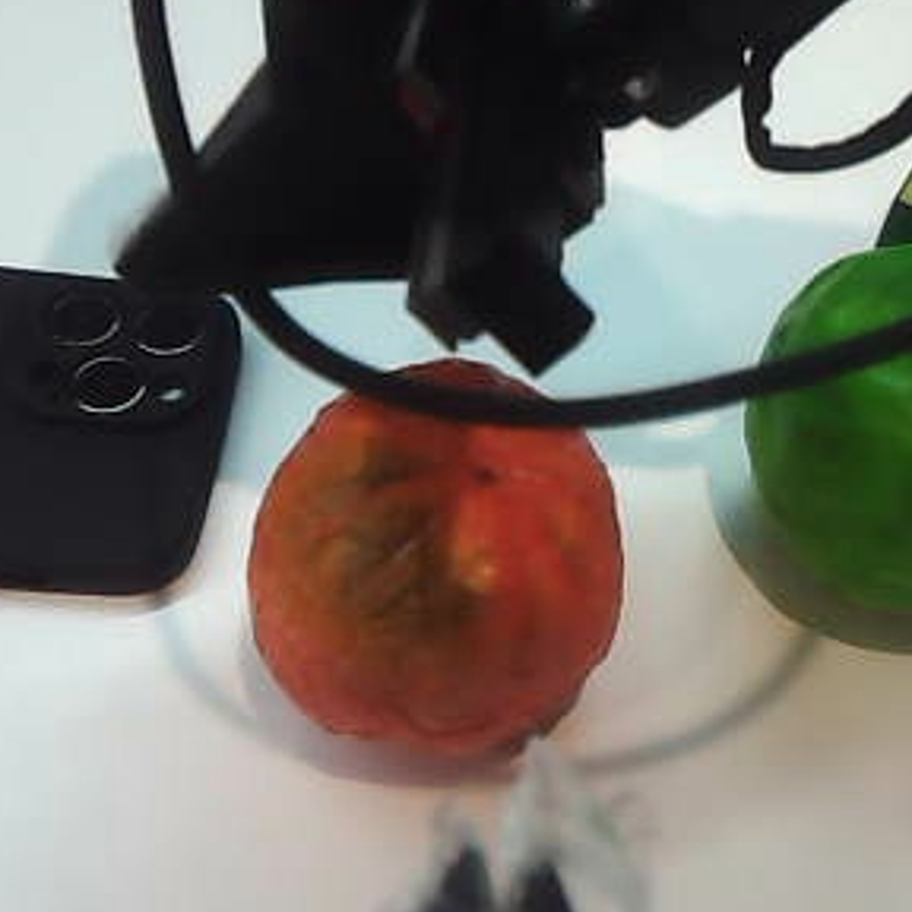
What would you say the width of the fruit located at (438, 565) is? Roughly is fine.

69 mm.

